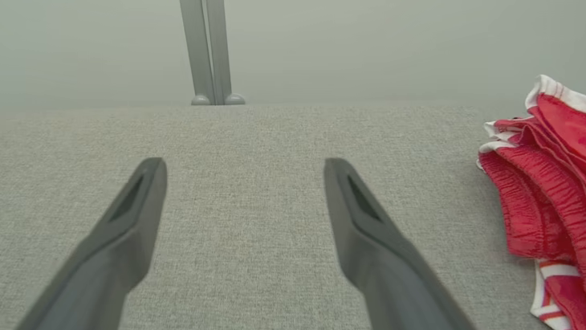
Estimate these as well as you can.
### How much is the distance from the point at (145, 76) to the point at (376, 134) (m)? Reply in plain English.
The distance is about 0.511 m.

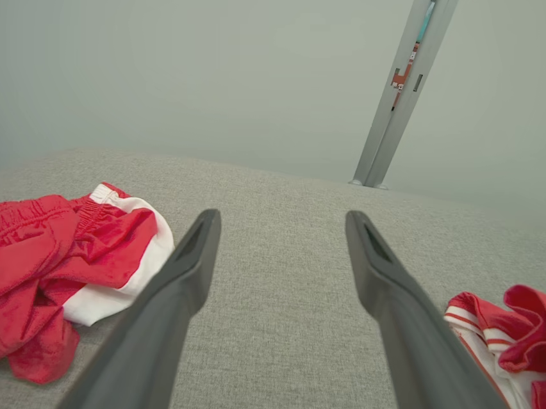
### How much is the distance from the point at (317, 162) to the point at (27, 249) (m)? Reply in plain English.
The distance is about 0.636 m.

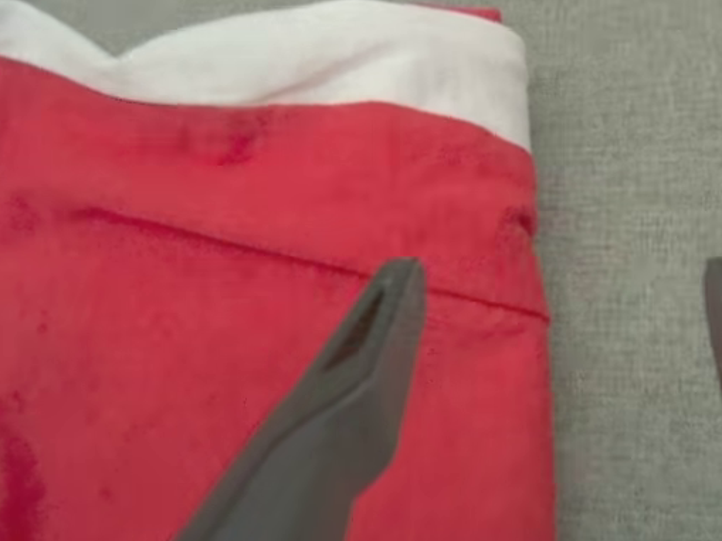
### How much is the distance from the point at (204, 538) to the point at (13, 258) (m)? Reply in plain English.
The distance is about 0.128 m.

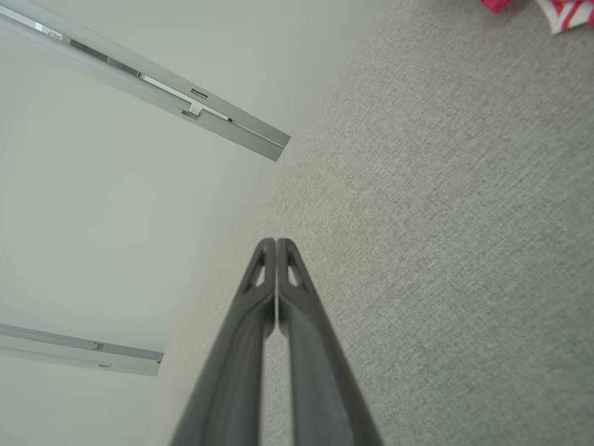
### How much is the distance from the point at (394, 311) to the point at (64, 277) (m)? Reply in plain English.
The distance is about 1.054 m.

